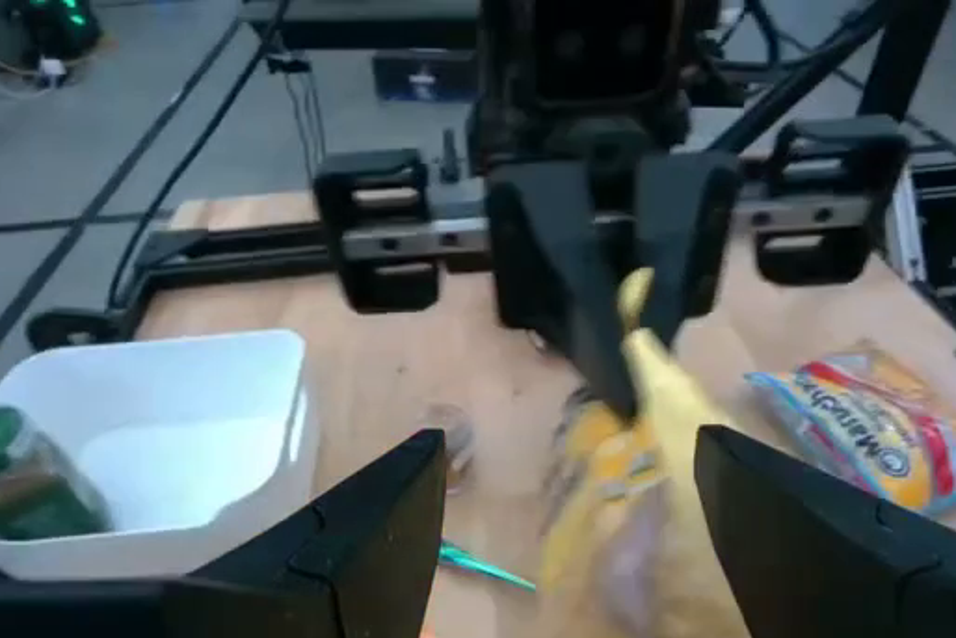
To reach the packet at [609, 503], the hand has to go right.
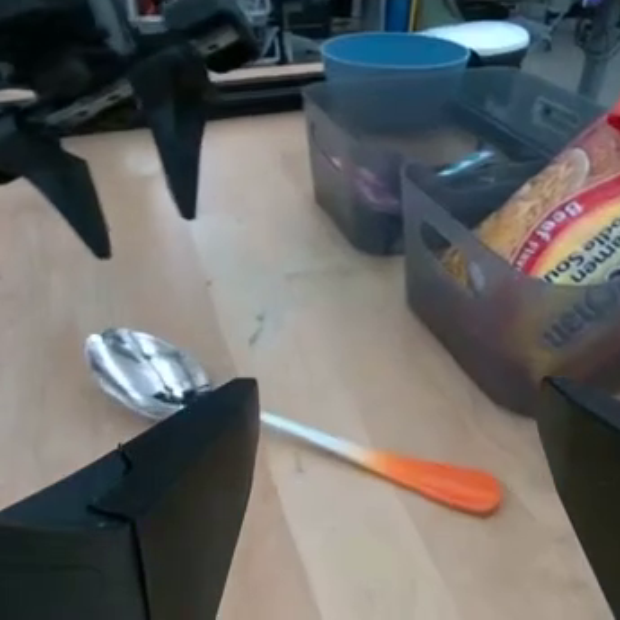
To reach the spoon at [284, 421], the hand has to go left.
